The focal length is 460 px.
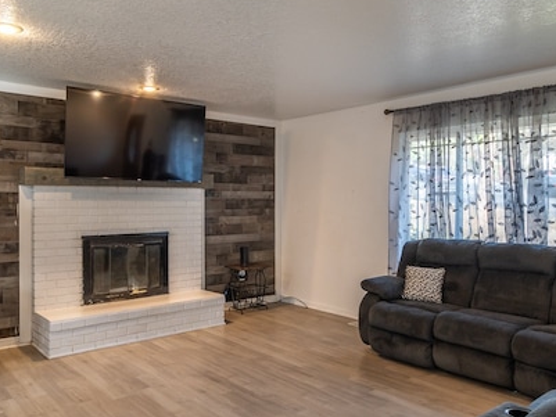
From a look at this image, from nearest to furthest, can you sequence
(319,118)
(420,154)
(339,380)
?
1. (339,380)
2. (420,154)
3. (319,118)

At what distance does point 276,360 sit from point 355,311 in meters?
1.84

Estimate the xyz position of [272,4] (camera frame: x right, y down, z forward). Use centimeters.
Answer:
(-3, -117, 272)

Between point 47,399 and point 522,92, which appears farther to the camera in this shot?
point 522,92

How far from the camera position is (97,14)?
9.44 feet

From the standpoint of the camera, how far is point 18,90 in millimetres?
4535

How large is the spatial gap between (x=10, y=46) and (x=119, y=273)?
8.30ft

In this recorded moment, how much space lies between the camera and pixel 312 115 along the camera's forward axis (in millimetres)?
6235

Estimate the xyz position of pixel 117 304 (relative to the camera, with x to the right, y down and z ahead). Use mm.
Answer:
(-1714, 1024, 4881)

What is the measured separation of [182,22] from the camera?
3006 mm

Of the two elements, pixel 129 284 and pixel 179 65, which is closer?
pixel 179 65

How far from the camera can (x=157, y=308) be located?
482 centimetres

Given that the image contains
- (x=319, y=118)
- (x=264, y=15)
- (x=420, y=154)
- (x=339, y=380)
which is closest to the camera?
(x=264, y=15)

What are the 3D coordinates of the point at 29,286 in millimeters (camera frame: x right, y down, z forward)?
(-2468, 776, 4555)

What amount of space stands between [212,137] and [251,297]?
221 centimetres

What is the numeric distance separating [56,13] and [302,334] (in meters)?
3.68

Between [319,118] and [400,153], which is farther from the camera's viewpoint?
[319,118]

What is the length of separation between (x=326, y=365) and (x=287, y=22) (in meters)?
2.77

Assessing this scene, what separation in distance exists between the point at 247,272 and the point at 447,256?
275cm

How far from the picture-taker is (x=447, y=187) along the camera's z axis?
15.3 ft

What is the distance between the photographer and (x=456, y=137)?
462cm

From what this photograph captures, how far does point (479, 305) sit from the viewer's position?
4116mm

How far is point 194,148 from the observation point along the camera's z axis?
17.4 ft
